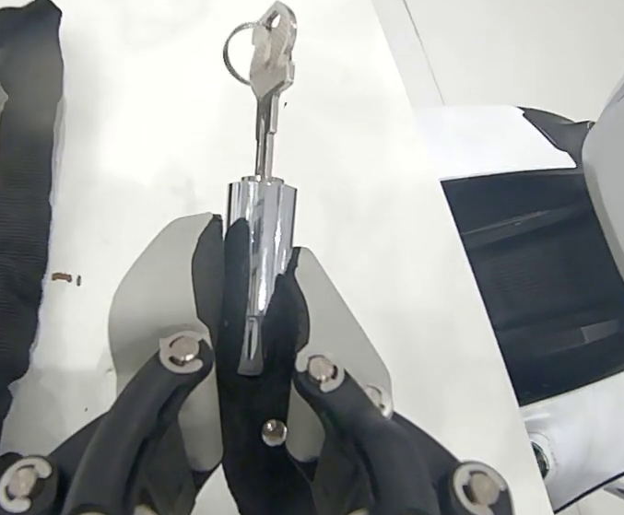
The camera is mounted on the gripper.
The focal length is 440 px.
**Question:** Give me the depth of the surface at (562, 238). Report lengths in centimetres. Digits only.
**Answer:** 65.4

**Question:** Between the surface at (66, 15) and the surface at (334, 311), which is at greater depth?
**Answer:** surface at (66, 15)

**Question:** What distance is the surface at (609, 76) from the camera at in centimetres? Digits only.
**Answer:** 165.2

